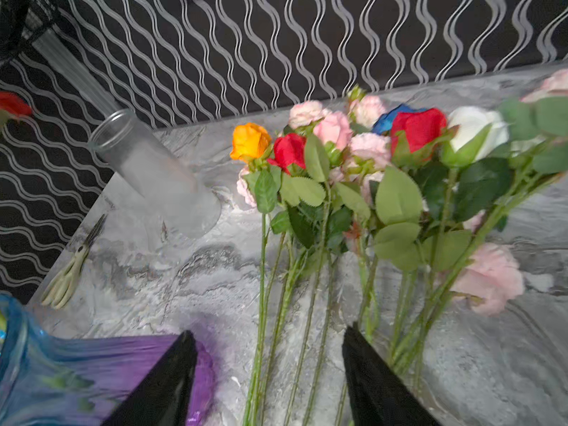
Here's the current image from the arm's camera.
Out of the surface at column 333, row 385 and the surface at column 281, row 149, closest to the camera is the surface at column 333, row 385.
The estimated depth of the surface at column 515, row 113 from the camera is 268 millimetres.
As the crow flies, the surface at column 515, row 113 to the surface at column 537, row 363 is 227 millimetres.
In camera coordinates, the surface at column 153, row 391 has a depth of 64 millimetres.
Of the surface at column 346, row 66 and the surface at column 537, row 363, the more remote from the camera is the surface at column 346, row 66.
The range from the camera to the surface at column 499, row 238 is 275 millimetres.
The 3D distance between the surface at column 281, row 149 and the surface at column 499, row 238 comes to 260 millimetres.
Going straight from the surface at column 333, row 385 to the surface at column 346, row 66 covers 482 millimetres.
